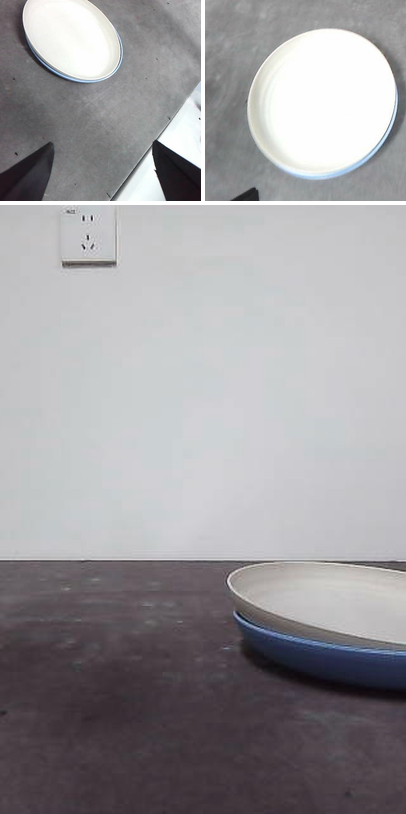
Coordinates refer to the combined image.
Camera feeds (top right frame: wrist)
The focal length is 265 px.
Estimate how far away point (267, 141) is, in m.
0.373
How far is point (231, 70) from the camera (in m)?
0.453
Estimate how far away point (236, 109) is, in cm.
42.3
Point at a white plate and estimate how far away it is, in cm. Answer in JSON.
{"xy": [323, 100], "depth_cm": 38.3}
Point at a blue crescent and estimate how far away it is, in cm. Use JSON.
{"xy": [370, 154], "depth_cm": 32.5}
